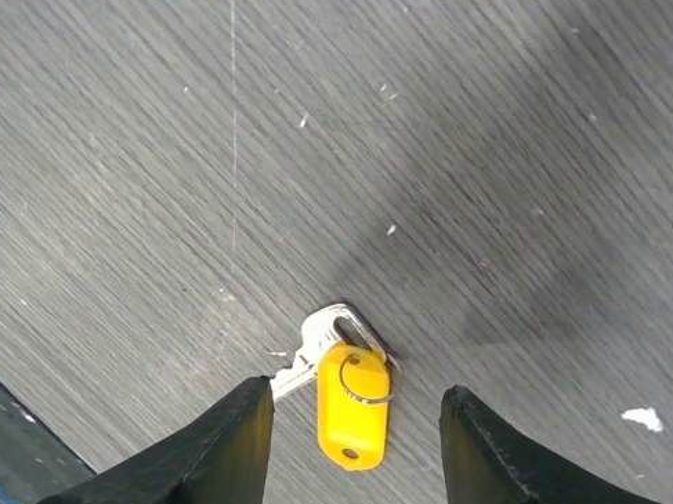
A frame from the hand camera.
The distance from the camera to the yellow tag at pixel (x=350, y=369) comes out to 7 inches.
